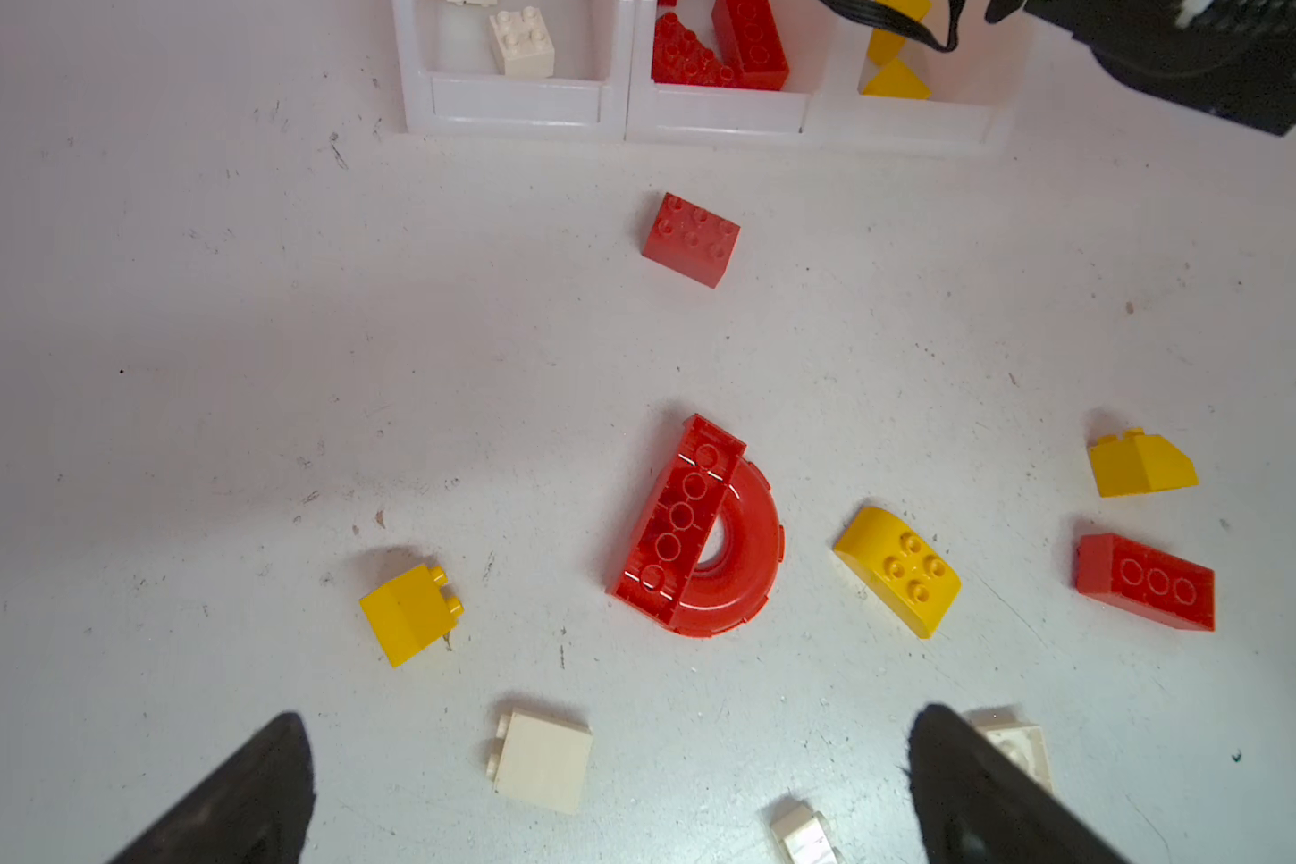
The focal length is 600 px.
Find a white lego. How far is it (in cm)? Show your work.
Position in the image: (542, 760)
Endpoints: (490, 743), (586, 769)
Size in the image = √((586 − 490)² + (769 − 743)²) = 99 px
Real size ≈ 4.4 cm
Distance from the camera = focal length × real size ÷ size in the image = 600 × 4.4 ÷ 99 = 26.7 cm
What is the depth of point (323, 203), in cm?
33.7
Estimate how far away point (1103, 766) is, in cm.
31.5
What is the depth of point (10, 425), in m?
0.28
